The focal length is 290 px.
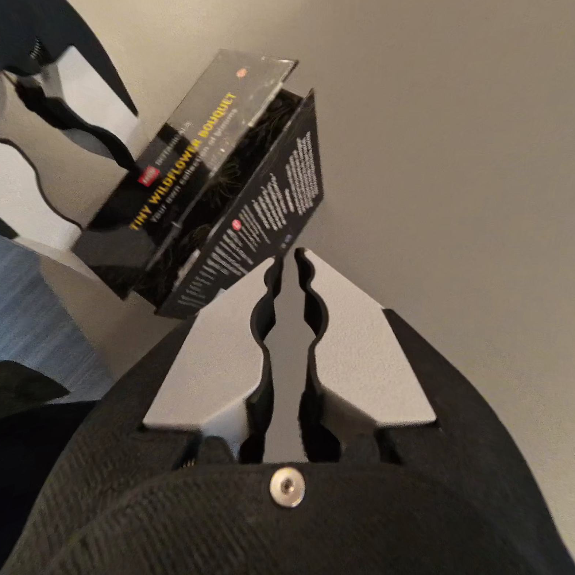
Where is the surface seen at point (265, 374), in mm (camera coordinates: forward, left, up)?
(75, 5, -22)

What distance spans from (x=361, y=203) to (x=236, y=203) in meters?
0.139

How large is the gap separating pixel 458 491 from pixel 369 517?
0.019m

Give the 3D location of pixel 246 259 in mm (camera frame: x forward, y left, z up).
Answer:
(184, 25, 18)

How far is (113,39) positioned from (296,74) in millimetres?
303

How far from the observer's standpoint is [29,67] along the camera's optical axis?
0.126 m

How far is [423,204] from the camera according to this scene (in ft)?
0.767

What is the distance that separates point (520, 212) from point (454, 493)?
9.56 inches

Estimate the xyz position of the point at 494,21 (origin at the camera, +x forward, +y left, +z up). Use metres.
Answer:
(0.254, -0.186, 0.238)

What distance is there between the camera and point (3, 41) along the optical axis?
0.116 m

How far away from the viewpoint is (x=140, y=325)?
259mm

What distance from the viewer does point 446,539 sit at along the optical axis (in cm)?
4.5

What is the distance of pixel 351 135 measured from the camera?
0.847 ft

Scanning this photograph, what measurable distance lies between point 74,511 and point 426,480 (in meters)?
0.061

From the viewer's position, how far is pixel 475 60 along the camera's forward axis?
25.0 cm

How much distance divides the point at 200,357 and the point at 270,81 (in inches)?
5.33

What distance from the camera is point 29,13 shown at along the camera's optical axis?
0.395ft

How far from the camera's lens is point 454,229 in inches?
8.86
